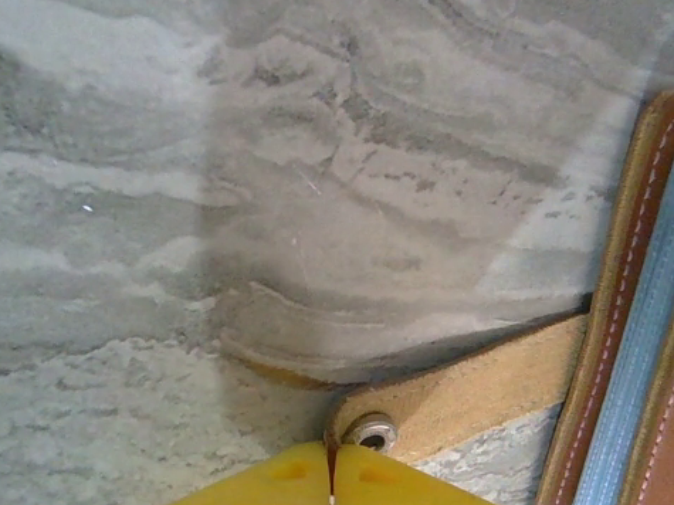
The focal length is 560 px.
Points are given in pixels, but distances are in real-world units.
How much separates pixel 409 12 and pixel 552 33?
0.080 feet

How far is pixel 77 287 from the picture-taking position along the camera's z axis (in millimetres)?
63

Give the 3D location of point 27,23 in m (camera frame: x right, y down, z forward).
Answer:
(-0.029, -0.021, 0.051)

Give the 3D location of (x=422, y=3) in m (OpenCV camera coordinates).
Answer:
(0.010, -0.030, 0.069)

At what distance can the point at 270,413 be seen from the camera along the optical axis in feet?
0.28

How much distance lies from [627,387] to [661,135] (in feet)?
0.15

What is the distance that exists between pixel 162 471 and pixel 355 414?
3.0 cm

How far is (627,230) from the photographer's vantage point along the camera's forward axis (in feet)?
0.31

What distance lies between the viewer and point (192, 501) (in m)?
0.07

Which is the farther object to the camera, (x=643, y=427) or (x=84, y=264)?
(x=643, y=427)

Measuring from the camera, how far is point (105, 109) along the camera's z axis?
0.06 metres

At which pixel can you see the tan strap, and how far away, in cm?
(488, 389), 10.3 cm

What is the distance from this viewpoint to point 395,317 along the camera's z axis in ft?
0.29

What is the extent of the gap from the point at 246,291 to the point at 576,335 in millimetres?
69

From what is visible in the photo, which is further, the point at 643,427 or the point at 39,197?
the point at 643,427

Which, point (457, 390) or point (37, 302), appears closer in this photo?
point (37, 302)

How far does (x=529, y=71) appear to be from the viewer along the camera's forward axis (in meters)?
0.08

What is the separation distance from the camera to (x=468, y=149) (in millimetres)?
81
